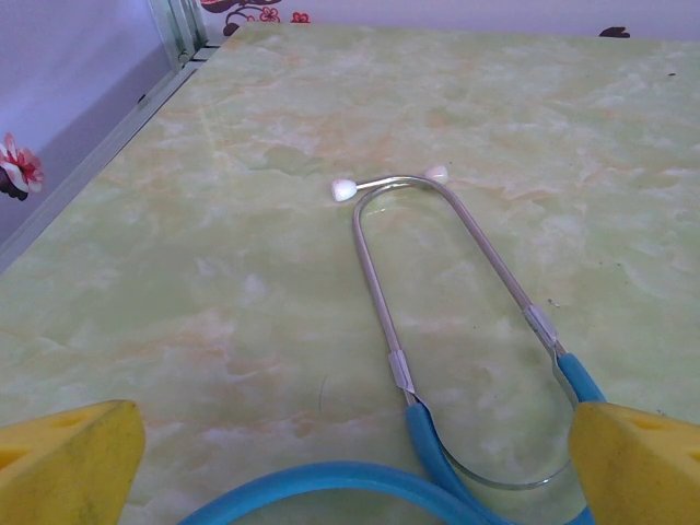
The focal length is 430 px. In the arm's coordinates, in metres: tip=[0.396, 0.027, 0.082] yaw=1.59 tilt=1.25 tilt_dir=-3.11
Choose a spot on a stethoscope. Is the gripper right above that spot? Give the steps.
Stethoscope: at (377, 295)
Going straight down, the gripper lands at: (361, 478)
Error right in the picture ~ 0.008 m
Error up in the picture ~ 0.080 m
Picture right, in the arm's axes = (cos(yaw), sin(yaw)) = (cos(1.59), sin(1.59)) = (-0.019, 1.000)
Picture up, in the arm's axes = (-sin(yaw), cos(yaw)) = (-1.000, -0.019)
Move = error right * picture right + error up * picture up = 0.008 * (-0.019, 1.000) + 0.080 * (-1.000, -0.019) = (-0.080, 0.006) m
Goal = tip + move = (0.396, 0.027) + (-0.080, 0.006) = (0.316, 0.033) m
Distance to move = sqrt((-0.080)**2 + 0.006**2) = 0.080 m
Lined up (within 0.02 m)? 0.080 >= 0.02, so no
